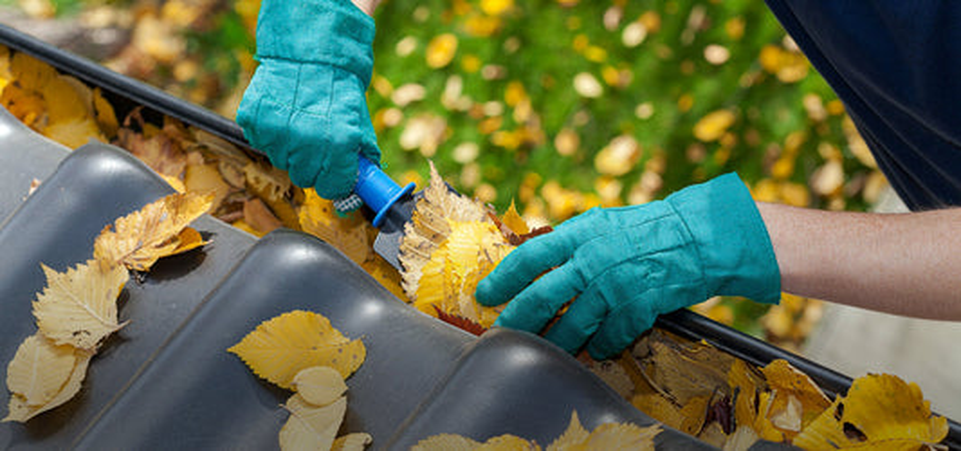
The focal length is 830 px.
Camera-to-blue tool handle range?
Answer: Around 69.5 cm
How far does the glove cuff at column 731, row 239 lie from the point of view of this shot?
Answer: Around 63.0 cm
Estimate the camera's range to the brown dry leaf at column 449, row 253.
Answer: Around 63.9 cm
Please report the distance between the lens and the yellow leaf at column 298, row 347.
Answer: Around 55.5 cm
